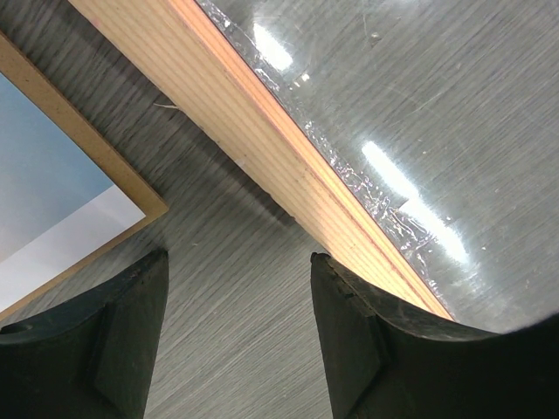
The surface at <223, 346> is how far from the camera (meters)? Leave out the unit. 0.190
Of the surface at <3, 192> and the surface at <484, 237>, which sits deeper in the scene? surface at <484, 237>
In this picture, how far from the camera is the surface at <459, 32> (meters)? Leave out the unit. 0.127
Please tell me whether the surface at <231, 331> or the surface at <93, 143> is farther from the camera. surface at <231, 331>
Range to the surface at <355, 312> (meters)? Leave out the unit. 0.090
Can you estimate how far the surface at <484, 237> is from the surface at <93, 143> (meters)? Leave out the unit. 0.182
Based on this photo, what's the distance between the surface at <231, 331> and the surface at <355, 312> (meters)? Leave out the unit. 0.110
